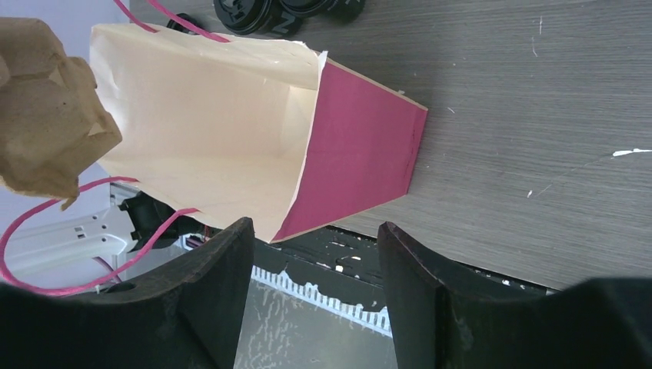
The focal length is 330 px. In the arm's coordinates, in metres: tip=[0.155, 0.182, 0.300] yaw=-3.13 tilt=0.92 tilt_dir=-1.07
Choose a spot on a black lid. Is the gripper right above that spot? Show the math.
Black lid: at (238, 15)
Spot straight below the gripper: (448, 183)
Gap right in the image ≈ -0.222 m
Gap up in the image ≈ 0.201 m
Image right, in the arm's axes = (cos(yaw), sin(yaw)) = (cos(-3.13), sin(-3.13)) = (-1.000, -0.012)
Image up, in the arm's axes = (-sin(yaw), cos(yaw)) = (0.012, -1.000)
Move = gap right × image right + gap up × image up = -0.222 × (-1.000, -0.012) + 0.201 × (0.012, -1.000) = (0.224, -0.198) m
Goal = tip + move = (0.155, 0.182) + (0.224, -0.198) = (0.379, -0.016) m
Length of the move = √(0.224² + (-0.198)²) = 0.299 m
Lined up (within 0.02 m)? 0.299 ≥ 0.02, so no
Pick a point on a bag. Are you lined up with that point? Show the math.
Bag: at (270, 138)
Spot straight below the gripper: (448, 183)
Gap right in the image ≈ -0.247 m
Gap up in the image ≈ 0.059 m
Image right, in the arm's axes = (cos(yaw), sin(yaw)) = (cos(-3.13), sin(-3.13)) = (-1.000, -0.012)
Image up, in the arm's axes = (-sin(yaw), cos(yaw)) = (0.012, -1.000)
Move = gap right × image right + gap up × image up = -0.247 × (-1.000, -0.012) + 0.059 × (0.012, -1.000) = (0.248, -0.056) m
Goal = tip + move = (0.155, 0.182) + (0.248, -0.056) = (0.403, 0.126) m
Length of the move = √(0.248² + (-0.056)²) = 0.254 m
Lined up (within 0.02 m)? 0.254 ≥ 0.02, so no
